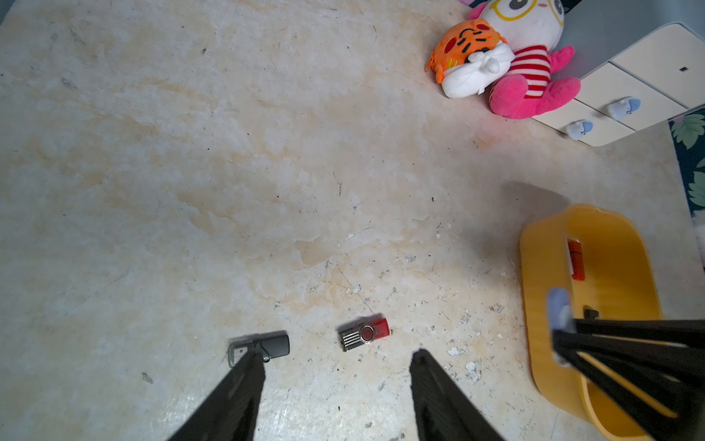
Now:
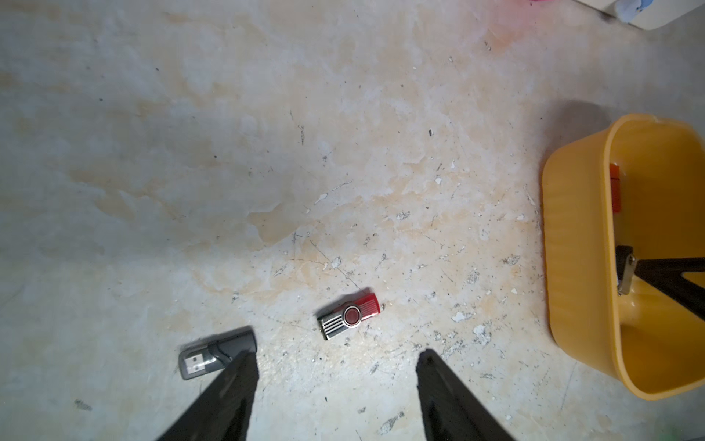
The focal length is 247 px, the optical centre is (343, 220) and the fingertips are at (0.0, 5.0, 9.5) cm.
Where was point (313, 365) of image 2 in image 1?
[331, 375]
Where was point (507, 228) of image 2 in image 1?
[492, 281]
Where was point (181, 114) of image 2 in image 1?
[259, 164]
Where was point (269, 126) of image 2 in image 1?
[317, 180]
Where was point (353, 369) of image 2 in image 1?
[364, 384]
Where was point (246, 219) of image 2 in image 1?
[293, 244]
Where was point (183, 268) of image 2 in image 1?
[242, 275]
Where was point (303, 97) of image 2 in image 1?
[343, 164]
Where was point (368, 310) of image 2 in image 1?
[380, 331]
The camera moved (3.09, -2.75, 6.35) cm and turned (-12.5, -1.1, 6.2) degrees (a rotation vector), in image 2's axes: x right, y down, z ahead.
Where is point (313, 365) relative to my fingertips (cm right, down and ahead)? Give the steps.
Match in image 1: (331, 375)
Lens distortion: small
With the camera's turn undone = (331, 375) rotated by (12.5, 1.1, -6.2) degrees = (349, 308)
Shift in y = 308 - 365 = -57 px
Pixels from centre = 308 - 220 = 88 px
Depth = (focal length · move down - pixels from centre · move ahead) / shift = (247 · (-2.75) - 88 · 6.35) / (-57) = (-679.25 - 558.8) / (-57) = -1238.05 / (-57) = 21.7 cm
Right of the camera ≈ -2.6 cm
Down from the camera ≈ 11.9 cm
From the fingertips = (right, down, depth) - fingertips = (-2.6, 11.9, 21.7) - (0.0, 5.0, 9.5) = (-2.6, 6.9, 12.2) cm
Would closing now pinch that exact spot? no
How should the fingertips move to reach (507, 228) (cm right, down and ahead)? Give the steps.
Match in image 1: (492, 281)
Lens distortion: small, but non-square pixels can throw off triangulation
Estimated depth ≈ 26.9 cm
Right of the camera = (x - centre x) · depth / focal length = (507 - 343) · 26.9 / 247 = 17.9 cm
Down from the camera = (y - centre y) · depth / focal length = (228 - 220) · 26.9 / 247 = 0.9 cm
From the fingertips = (right, down, depth) - fingertips = (17.9, 0.9, 26.9) - (0.0, 5.0, 9.5) = (17.9, -4.1, 17.4) cm
Would closing now pinch that exact spot? no
